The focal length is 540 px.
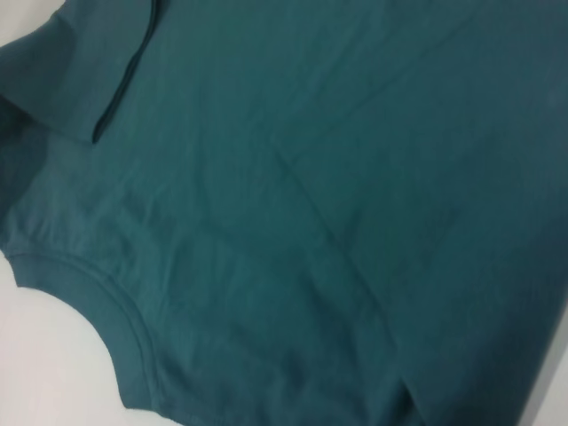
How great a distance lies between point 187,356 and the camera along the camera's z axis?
26.7 centimetres

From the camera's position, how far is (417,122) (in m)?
0.245

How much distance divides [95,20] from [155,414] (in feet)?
1.031

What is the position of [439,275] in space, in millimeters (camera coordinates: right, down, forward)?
(59, 24, 213)

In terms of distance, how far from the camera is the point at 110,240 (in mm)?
329

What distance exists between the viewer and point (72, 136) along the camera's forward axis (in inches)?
15.40

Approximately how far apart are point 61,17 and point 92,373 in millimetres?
307

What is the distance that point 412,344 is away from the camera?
20.7 cm

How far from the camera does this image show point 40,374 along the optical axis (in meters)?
0.324

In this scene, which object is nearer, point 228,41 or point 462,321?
point 462,321

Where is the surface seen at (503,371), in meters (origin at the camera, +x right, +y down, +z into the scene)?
(0.076, 0.055, 0.192)

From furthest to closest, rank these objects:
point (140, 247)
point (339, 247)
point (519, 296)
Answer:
point (140, 247) > point (339, 247) > point (519, 296)

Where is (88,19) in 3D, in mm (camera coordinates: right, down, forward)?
(-162, -158, 439)

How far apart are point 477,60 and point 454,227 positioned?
0.258 ft

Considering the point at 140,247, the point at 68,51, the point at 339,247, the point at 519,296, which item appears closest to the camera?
the point at 519,296

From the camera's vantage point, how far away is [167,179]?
1.061 ft

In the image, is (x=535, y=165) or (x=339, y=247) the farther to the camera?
(x=339, y=247)

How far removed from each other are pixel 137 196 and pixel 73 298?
0.240 ft

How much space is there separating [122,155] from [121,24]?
0.396 feet

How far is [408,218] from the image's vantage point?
229 millimetres

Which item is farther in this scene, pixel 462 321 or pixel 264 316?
pixel 264 316

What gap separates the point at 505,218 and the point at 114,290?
0.711 feet

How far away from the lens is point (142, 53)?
39.0cm
